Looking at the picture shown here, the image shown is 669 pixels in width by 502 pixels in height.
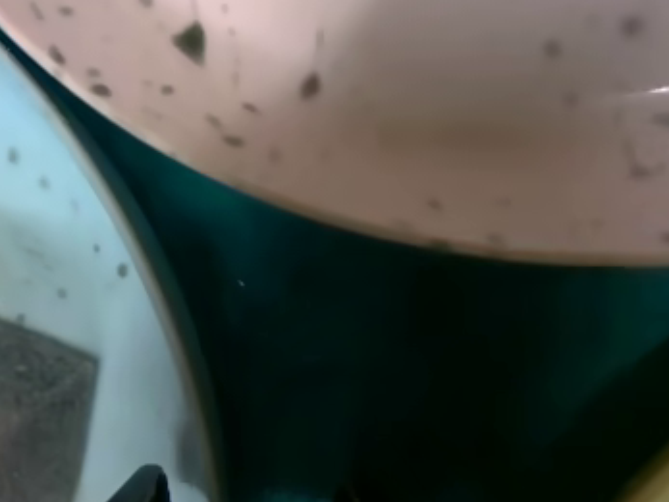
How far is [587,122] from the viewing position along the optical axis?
0.082 meters

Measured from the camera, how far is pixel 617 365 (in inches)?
3.54

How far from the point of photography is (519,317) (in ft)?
0.300

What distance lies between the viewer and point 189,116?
0.077m

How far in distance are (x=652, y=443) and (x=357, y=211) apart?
54 millimetres

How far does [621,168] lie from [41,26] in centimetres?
7.2

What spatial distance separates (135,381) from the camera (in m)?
0.101

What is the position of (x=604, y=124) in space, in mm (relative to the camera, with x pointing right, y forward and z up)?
(32, 82, 15)

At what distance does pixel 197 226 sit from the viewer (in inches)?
3.87

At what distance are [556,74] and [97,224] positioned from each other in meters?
0.070

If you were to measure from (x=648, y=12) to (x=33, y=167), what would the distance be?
90 millimetres

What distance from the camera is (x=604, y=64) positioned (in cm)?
8.2

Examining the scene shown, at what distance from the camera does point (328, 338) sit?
0.319 ft

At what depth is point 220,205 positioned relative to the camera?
0.097 m

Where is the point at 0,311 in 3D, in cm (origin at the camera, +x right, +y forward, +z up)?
(-5.9, 10.4, -1.1)

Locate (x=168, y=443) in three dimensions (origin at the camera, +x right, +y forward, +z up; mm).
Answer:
(-28, 101, -32)

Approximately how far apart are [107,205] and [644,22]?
0.077m

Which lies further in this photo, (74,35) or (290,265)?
(290,265)

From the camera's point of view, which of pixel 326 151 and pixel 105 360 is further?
pixel 105 360

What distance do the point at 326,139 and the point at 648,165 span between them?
3.8cm
